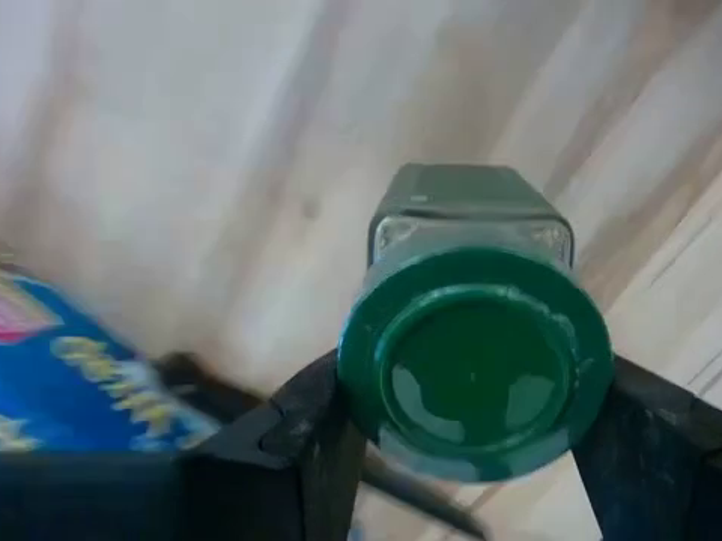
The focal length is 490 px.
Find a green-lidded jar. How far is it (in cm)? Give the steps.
Position in the image: (476, 370)
Endpoints: (363, 293), (610, 358)
Span in pixels = sqrt((610 - 363)^2 + (358 - 293)^2) = 255 px
Actual span ≈ 4.0 cm
Distance from the camera = focal length * actual span / span in pixels = 490 * 4.0 / 255 = 7.7 cm
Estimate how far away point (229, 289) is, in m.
0.229
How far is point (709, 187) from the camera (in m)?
0.207
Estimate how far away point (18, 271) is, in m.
0.220
